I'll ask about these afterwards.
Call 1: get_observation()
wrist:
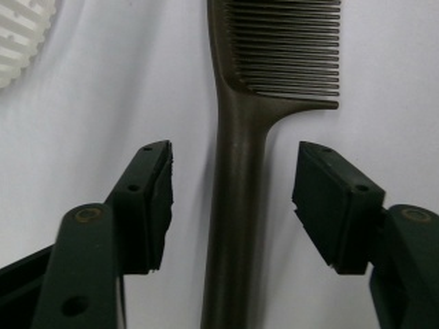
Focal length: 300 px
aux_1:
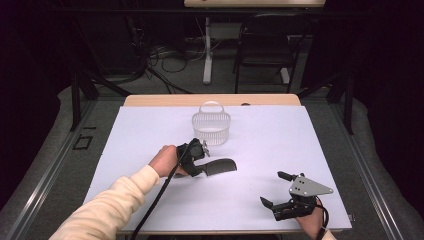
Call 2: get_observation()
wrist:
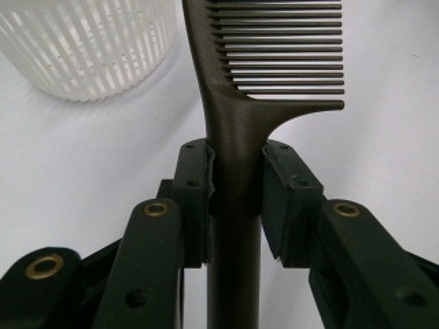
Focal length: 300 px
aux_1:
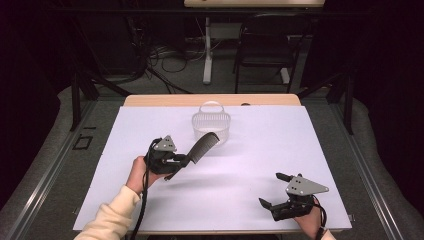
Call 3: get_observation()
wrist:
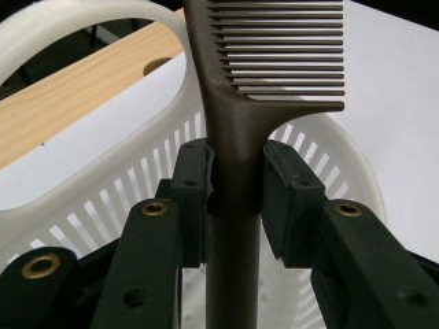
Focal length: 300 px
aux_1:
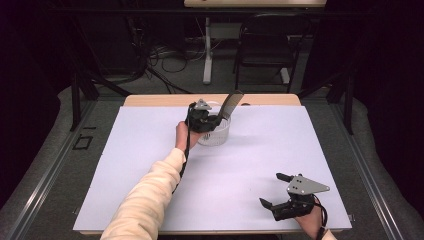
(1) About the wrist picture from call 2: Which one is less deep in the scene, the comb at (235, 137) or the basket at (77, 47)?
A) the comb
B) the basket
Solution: A)
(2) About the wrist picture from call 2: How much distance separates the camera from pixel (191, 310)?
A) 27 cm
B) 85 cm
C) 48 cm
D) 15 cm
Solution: D)
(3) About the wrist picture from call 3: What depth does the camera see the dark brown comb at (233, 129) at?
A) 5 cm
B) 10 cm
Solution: B)
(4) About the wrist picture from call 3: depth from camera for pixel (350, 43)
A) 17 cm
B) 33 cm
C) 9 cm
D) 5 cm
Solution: B)
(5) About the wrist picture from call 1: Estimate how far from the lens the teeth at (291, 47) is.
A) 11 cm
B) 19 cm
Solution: A)
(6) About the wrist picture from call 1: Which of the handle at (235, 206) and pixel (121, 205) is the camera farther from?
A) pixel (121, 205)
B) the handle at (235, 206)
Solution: B)
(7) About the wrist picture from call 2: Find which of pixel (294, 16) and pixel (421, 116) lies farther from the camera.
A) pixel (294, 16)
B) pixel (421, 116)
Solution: B)
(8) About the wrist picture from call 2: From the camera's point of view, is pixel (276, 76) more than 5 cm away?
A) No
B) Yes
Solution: B)
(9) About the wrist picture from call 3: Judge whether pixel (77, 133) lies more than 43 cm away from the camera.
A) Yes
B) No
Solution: B)
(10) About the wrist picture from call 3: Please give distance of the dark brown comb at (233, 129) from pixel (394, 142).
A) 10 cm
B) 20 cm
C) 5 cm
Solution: B)
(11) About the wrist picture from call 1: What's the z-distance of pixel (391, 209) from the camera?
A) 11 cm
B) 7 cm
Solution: B)
